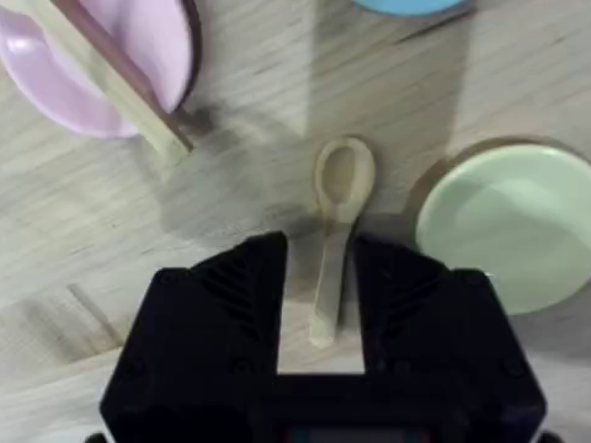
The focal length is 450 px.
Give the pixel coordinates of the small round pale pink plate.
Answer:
(56, 84)

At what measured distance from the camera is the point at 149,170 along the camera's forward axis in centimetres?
20.7

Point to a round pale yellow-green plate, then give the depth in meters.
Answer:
(517, 222), 0.190 meters

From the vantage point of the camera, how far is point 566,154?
0.17m

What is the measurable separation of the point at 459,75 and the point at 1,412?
334 millimetres

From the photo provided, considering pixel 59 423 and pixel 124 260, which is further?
pixel 59 423

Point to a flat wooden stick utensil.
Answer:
(116, 76)

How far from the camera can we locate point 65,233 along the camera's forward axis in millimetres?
229

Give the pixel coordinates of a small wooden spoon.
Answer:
[336, 234]

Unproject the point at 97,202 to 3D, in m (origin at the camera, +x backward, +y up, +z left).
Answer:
(-0.219, 0.009, 0.094)

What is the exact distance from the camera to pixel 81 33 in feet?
0.56

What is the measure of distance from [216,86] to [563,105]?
0.14m

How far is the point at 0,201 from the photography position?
22.6 cm

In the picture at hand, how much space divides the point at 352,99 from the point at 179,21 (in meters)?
0.07

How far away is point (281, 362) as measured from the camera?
24.7cm

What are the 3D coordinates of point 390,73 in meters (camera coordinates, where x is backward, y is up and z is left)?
(-0.174, 0.058, -0.037)

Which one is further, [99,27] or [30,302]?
[30,302]

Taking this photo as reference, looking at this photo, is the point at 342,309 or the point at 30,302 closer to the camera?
the point at 342,309

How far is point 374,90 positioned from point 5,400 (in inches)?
11.55

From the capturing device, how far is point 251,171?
0.20 meters

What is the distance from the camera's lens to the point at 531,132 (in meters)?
0.18
